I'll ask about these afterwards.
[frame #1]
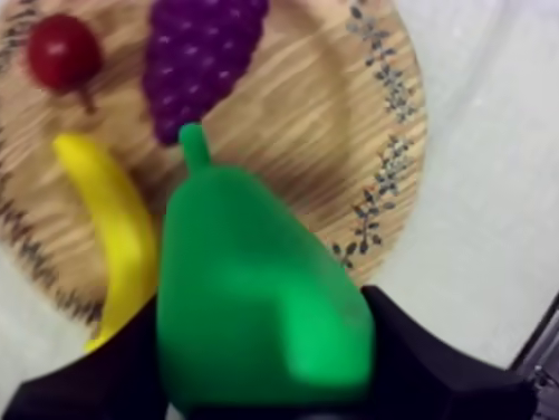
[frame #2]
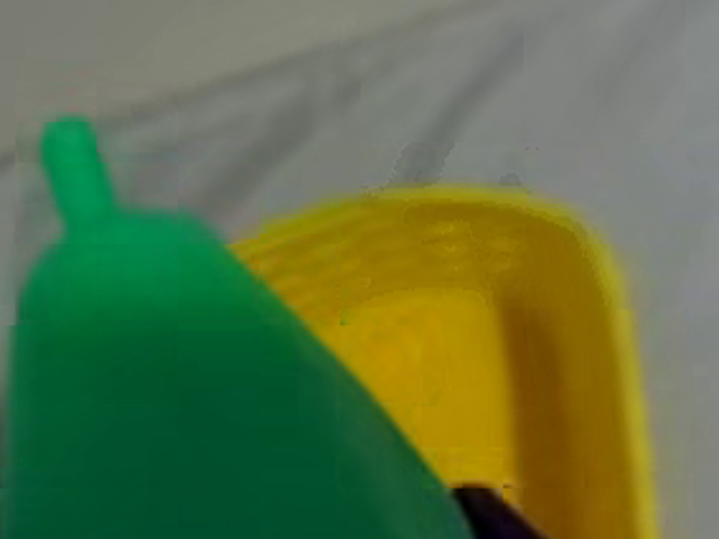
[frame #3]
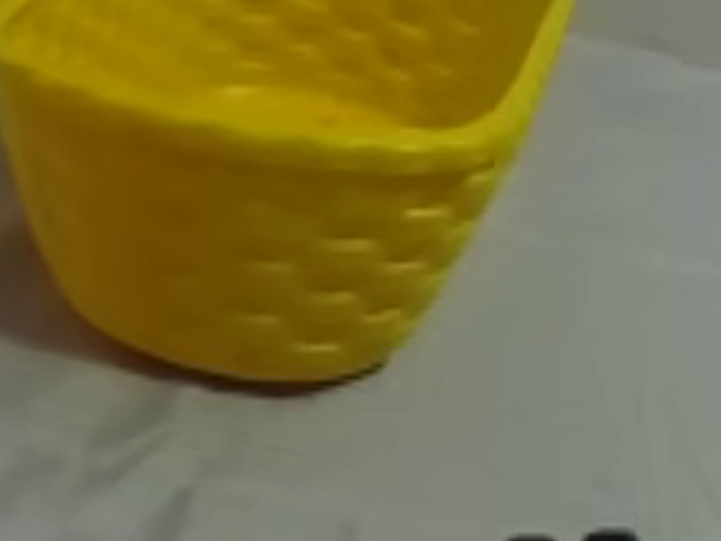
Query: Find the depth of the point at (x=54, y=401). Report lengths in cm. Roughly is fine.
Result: 39 cm
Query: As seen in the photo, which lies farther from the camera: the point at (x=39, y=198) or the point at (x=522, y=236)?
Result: The point at (x=522, y=236)
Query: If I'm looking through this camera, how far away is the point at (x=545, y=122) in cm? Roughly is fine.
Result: 59 cm
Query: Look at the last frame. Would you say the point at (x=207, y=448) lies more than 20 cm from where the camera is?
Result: Yes
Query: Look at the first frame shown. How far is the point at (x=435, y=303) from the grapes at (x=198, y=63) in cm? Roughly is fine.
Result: 24 cm
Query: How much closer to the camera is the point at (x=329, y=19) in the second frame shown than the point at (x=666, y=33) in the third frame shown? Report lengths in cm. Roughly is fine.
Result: 14 cm
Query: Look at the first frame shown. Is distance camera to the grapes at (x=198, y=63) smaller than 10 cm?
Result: No
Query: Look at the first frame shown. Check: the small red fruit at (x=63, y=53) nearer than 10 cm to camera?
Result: No
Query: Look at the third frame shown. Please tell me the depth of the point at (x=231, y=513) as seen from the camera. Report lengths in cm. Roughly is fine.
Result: 36 cm
